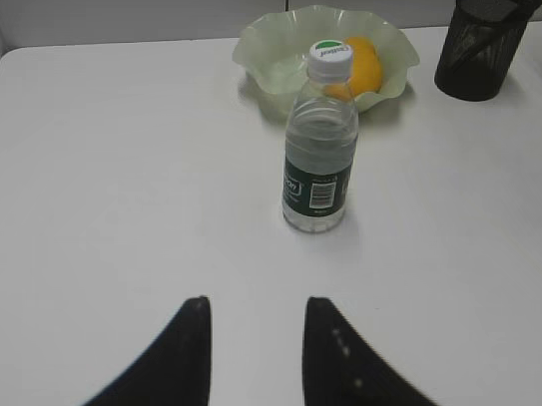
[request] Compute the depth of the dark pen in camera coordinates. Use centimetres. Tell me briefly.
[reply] 53.0 centimetres from the camera.
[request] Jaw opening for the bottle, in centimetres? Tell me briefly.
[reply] Just about 5.5 centimetres.
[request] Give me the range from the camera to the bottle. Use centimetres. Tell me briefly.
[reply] 38.1 centimetres or so.
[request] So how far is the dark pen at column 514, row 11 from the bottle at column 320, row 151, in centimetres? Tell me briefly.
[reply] 31.9 centimetres
